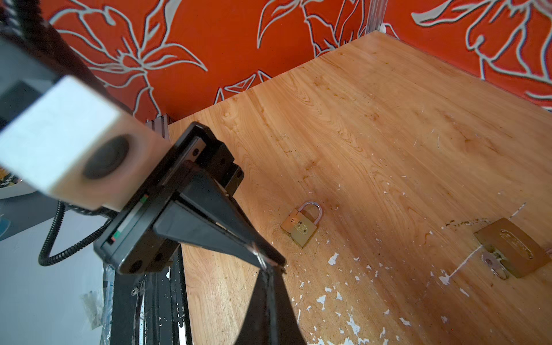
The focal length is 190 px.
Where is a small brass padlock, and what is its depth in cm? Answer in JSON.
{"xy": [297, 225], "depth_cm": 31.5}
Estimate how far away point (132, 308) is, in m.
0.310
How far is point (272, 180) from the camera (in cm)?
39.2
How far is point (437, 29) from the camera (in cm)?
49.4
